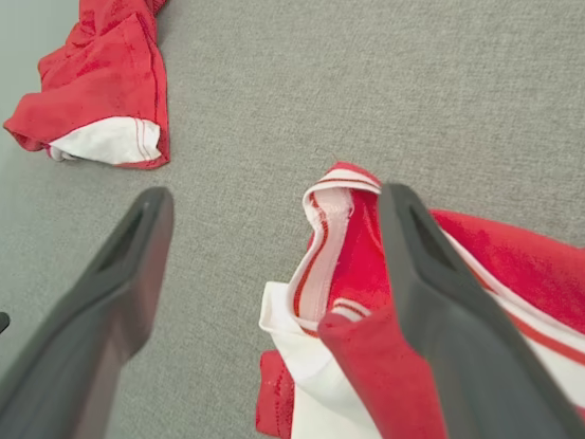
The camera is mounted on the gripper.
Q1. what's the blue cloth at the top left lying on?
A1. That cloth is actually red with a white patch, and it's lying on a grey surface.

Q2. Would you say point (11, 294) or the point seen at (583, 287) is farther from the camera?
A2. Point (11, 294)

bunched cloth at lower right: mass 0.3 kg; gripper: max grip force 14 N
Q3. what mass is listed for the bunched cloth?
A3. The bunched cloth is listed at 0.3 kg.

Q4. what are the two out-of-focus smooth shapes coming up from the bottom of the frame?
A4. They look like the fingers of the gripper.

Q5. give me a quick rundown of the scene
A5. Crumpled red and white fabric lies on a plain grey surface, with a big bunched part at the lower right and another part at the top left. Two blurry grey gripper fingers reach in from the bottom, one on the left and one on the right. A small dark object just shows at the left edge.

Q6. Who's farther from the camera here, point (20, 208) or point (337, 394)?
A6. Point (20, 208)

